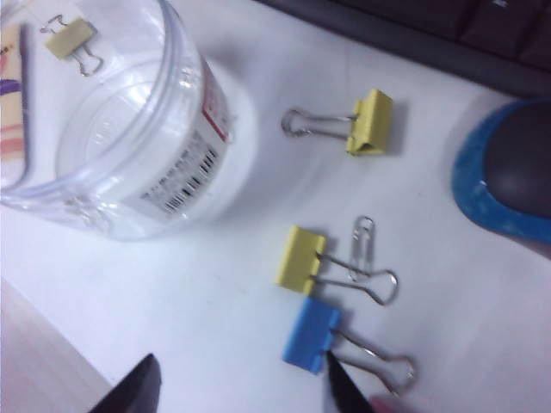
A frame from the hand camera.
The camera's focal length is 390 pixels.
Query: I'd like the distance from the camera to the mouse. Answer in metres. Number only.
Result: 0.133
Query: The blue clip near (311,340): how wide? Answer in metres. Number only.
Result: 0.015
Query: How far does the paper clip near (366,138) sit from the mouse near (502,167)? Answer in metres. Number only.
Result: 0.051
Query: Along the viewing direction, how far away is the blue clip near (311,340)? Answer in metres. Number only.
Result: 0.152
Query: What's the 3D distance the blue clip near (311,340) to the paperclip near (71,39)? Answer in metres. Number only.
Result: 0.210
